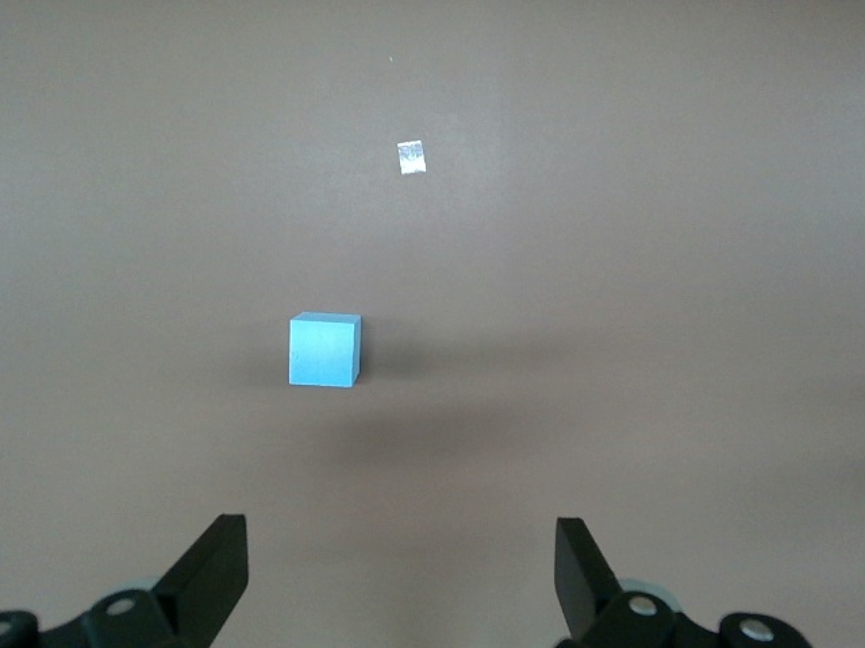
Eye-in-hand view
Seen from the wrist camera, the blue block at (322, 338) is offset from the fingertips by 9.5 centimeters to the left.
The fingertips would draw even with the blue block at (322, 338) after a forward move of 31.7 centimeters.
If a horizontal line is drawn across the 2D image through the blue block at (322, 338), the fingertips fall below it.
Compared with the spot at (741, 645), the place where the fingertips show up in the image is higher.
